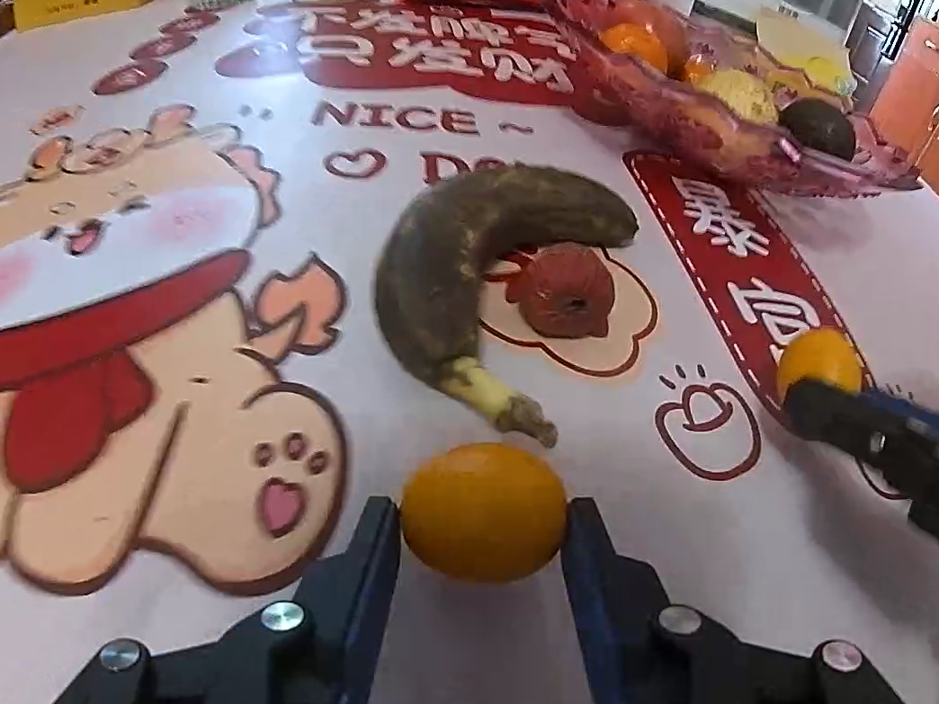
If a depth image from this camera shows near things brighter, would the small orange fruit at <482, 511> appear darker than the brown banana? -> No
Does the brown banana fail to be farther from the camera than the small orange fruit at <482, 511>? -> No
